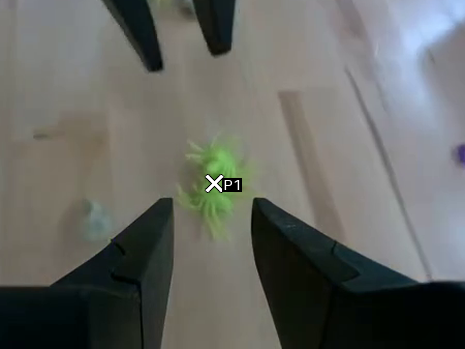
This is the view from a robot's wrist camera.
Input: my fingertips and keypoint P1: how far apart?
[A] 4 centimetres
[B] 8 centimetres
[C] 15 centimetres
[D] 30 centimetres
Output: A
